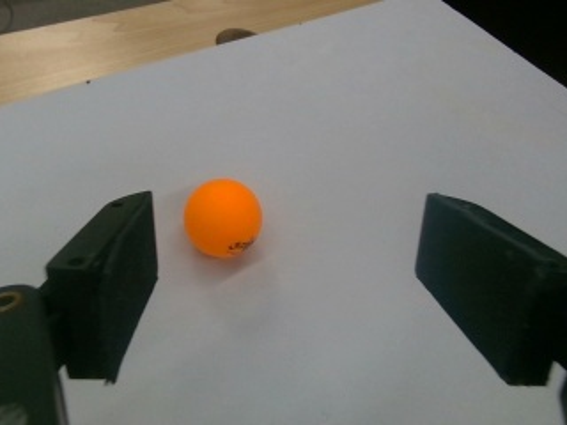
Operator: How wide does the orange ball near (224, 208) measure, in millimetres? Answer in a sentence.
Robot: For the orange ball near (224, 208), the width is 38 millimetres.
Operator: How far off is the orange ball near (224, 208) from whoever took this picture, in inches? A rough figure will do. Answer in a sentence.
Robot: The camera is separated from the orange ball near (224, 208) by 7 inches.
